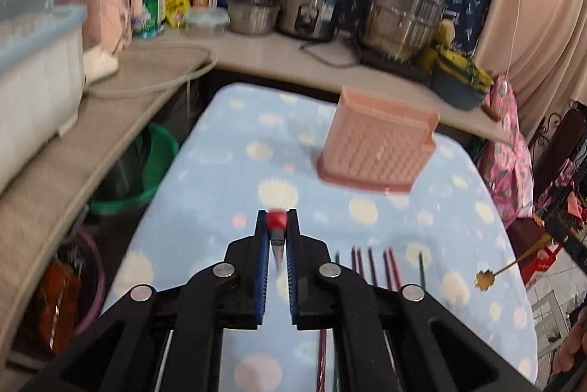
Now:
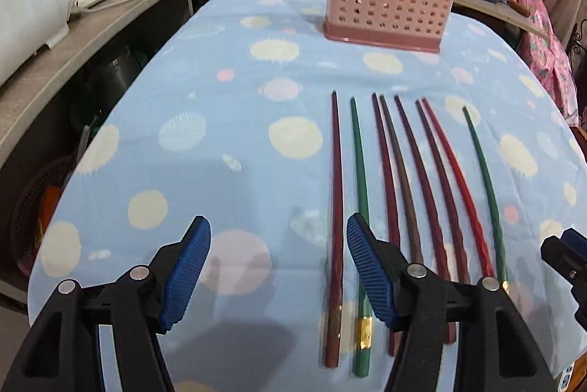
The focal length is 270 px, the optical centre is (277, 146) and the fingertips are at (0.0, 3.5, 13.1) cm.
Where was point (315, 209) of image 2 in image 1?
[308, 341]
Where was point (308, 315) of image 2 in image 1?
out of view
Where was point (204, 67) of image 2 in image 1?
[218, 206]
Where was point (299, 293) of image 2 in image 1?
[299, 390]
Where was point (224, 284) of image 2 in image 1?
[255, 386]
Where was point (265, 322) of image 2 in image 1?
out of view
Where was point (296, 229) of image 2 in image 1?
[297, 353]
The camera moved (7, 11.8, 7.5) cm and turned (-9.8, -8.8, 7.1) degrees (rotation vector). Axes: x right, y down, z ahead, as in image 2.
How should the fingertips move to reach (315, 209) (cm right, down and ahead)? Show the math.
Same point in image 1: (308, 341)
Lens distortion: too large to triangulate
Depth ≈ 18.6 cm
Right of the camera = (x − centre x) × depth ÷ focal length = (315 − 277) × 18.6 ÷ 270 = 2.6 cm
Down from the camera = (y − centre y) × depth ÷ focal length = (209 − 146) × 18.6 ÷ 270 = 4.3 cm
From the fingertips = (right, down, depth) − fingertips = (2.6, 4.3, 18.6) − (0.0, 3.5, 13.1) = (2.6, 0.8, 5.5) cm
Between the fingers? no
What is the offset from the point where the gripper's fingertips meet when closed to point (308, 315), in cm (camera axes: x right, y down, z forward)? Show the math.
Same point in image 1: out of view, so can't triangulate
Depth ≈ 13.9 cm
Right of the camera ≈ 1.9 cm
Down from the camera ≈ 10.1 cm
From the fingertips = (right, down, depth) − fingertips = (1.9, 10.1, 13.9) − (0.0, 3.5, 13.1) = (1.9, 6.6, 0.8) cm
Between the fingers? no
